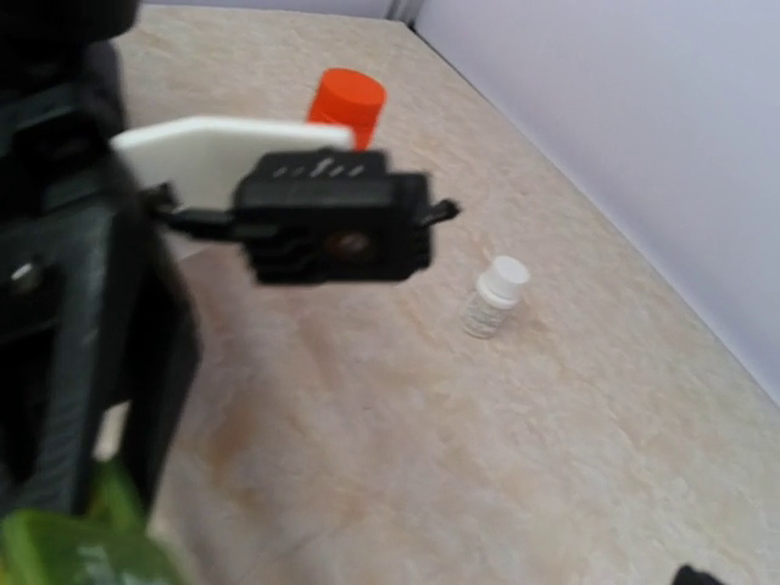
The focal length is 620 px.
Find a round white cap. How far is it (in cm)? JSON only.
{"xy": [507, 274], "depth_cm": 42.9}
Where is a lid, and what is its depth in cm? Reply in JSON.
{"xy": [350, 98], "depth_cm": 42.7}
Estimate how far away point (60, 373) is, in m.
0.121
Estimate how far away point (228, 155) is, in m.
0.172
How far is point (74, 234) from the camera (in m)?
0.132
